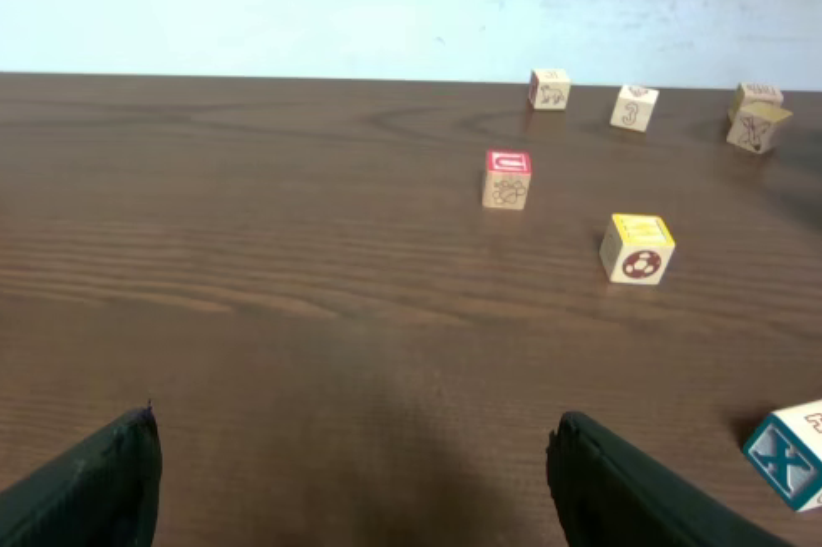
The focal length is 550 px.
side shift to align with the bird block at (814, 452)	right: 176 mm
Cam-frame TCP up/down to face the bird block at (814, 452)	down
jaw tips to the bird block at (814, 452) forward along the tool axis	80 mm
